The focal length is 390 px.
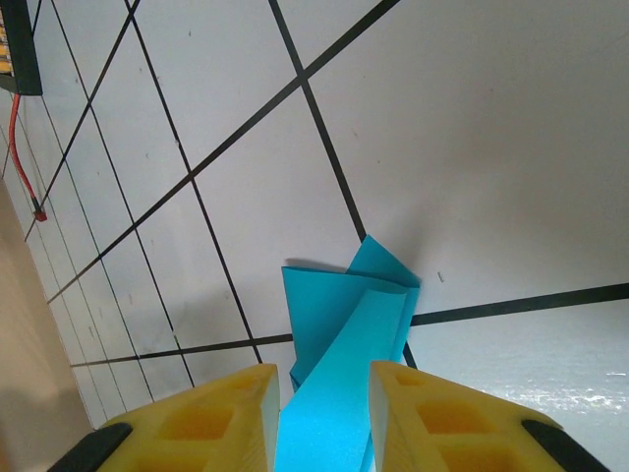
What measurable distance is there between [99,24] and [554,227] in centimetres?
28.6

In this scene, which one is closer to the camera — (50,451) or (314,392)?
(314,392)

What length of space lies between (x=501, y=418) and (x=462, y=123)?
0.267ft

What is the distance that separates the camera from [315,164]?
155mm

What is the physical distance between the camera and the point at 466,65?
108 millimetres

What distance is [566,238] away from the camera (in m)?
0.10

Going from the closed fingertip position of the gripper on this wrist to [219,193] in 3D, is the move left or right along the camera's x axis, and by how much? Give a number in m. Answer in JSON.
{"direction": "left", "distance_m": 0.052}

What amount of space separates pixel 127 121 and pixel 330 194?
0.18 m

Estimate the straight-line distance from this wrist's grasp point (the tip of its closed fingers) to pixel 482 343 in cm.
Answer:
6.2

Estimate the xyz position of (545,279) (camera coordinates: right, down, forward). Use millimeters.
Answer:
(65, 11, 108)

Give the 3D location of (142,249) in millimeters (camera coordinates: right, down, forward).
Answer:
(-129, 7, 292)

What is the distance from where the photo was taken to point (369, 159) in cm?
13.8

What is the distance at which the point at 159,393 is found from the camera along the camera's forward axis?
1.128 feet

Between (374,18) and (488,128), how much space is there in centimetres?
5.1

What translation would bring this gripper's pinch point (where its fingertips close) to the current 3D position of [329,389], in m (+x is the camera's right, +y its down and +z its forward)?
(0.004, 0.028, 0.068)

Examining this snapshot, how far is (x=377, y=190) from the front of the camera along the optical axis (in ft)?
0.45

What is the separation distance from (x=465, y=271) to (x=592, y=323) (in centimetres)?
3.5

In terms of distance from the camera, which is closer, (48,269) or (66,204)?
(66,204)

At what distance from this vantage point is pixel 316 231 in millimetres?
163

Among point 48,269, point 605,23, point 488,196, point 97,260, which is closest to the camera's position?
point 605,23

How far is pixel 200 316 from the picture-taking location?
0.828 ft

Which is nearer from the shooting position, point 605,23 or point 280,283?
point 605,23

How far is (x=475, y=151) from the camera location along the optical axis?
11.2 cm

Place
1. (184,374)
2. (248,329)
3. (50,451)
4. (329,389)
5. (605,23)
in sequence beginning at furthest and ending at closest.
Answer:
(50,451) → (184,374) → (248,329) → (329,389) → (605,23)

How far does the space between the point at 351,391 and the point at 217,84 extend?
0.496 ft

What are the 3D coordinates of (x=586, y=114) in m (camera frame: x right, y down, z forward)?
(0.066, -0.030, 0.093)

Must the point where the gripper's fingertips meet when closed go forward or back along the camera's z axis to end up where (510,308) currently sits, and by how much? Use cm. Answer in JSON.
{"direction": "forward", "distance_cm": 2.3}
